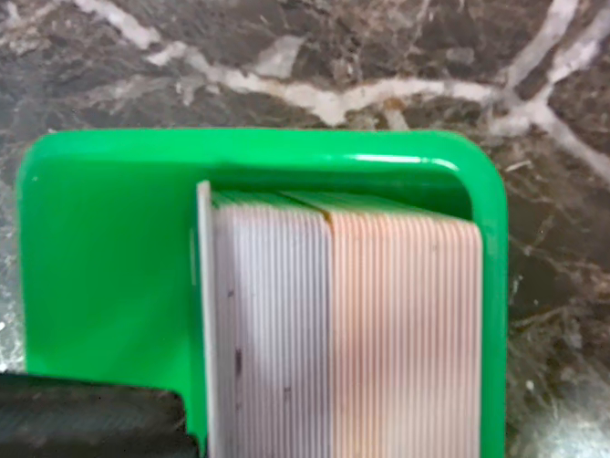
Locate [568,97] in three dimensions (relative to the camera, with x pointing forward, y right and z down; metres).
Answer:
(0.116, 0.054, -0.025)

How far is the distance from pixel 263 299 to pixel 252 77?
65 millimetres

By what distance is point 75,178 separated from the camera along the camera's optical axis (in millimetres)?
129

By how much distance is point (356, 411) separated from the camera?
9.9 cm

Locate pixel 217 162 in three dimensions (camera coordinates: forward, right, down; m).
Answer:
(0.110, -0.014, -0.011)

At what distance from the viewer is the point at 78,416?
0.120m

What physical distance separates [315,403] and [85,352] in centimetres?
5.8

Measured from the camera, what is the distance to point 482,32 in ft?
0.403

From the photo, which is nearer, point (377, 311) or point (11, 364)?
point (377, 311)

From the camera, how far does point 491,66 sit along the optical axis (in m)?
0.123

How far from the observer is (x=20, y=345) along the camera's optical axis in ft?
0.655

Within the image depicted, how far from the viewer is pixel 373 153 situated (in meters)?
0.094

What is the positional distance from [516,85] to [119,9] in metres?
0.105

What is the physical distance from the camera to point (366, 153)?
9.4 cm

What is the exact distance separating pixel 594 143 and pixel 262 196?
6.6 cm

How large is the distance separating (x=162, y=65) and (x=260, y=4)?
31 mm

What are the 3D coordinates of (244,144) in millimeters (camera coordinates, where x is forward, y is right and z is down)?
(106, -9, -13)

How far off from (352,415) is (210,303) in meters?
0.029

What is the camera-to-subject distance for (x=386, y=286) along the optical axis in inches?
3.71
